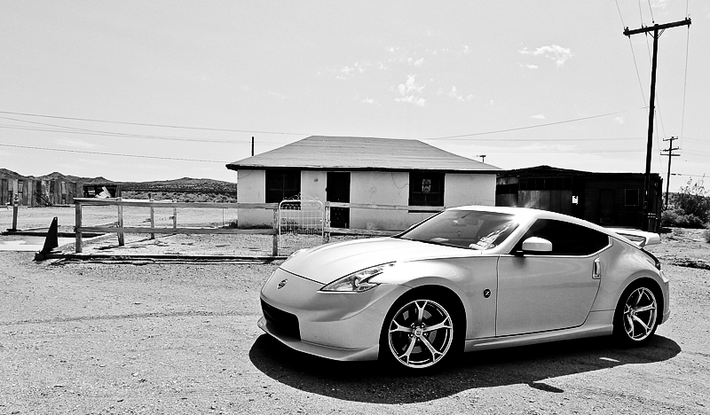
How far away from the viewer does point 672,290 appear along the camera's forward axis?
856 centimetres

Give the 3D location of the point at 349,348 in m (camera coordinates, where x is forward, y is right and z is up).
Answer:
(3.84, -0.04, -1.06)

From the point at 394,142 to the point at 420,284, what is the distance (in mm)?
23662

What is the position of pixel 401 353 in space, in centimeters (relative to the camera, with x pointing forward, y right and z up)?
(399, 37, -115)

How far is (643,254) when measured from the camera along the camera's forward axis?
5.30m

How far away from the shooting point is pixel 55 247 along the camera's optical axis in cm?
1042

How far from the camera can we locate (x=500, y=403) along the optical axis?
3504 mm

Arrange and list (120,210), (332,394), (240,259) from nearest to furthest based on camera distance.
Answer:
(332,394) → (240,259) → (120,210)

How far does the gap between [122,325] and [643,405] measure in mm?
4825

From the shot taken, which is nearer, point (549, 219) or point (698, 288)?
point (549, 219)

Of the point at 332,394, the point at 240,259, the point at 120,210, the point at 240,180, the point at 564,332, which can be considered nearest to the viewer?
the point at 332,394

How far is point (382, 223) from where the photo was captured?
71.3 feet

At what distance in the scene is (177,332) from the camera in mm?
5133

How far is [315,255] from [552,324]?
2.24 metres

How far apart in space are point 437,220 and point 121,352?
3.35 meters

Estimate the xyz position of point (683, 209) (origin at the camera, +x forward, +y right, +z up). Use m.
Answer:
(35.41, 22.89, -0.15)

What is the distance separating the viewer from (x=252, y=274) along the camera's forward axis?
8945 millimetres

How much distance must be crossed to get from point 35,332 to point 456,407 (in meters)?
4.15

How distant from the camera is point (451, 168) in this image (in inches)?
856

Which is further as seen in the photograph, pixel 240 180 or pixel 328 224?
pixel 240 180

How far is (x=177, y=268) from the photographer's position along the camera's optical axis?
30.6 feet

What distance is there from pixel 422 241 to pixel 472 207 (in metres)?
0.81
